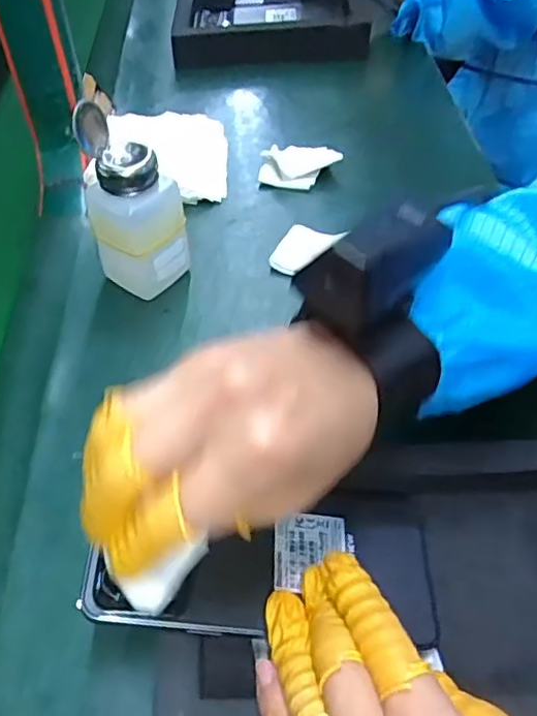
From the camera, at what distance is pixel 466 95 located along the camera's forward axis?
80.0 cm

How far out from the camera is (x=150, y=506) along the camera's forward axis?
19.8 cm

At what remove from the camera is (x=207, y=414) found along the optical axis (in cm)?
19.8

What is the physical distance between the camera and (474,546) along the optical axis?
315 mm

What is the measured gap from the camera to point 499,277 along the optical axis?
272mm

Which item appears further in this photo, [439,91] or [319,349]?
[439,91]

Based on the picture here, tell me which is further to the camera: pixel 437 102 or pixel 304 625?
pixel 437 102

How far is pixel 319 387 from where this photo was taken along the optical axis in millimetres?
219

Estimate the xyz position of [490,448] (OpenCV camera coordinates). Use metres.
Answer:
(0.113, 0.048, 0.320)

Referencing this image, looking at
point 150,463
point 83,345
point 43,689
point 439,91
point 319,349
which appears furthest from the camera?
point 439,91

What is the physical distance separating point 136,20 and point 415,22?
1.156ft

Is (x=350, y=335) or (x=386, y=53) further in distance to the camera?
(x=386, y=53)

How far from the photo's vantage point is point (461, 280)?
0.272 meters

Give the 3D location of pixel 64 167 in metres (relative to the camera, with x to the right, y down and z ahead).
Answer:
(-0.172, -0.158, 0.491)

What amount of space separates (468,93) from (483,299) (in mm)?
627

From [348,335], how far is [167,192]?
0.215m

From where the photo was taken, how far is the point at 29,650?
276 mm

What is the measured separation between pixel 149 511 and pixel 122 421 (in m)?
0.033

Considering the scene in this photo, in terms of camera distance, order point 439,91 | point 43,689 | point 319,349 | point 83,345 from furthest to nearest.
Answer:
1. point 439,91
2. point 83,345
3. point 43,689
4. point 319,349

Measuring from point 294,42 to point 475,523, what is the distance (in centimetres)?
56.3

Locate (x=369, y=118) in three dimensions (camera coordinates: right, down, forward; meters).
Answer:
(0.115, -0.281, 0.734)

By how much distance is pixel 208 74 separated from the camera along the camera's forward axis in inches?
26.37

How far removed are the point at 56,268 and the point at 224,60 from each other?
358 millimetres
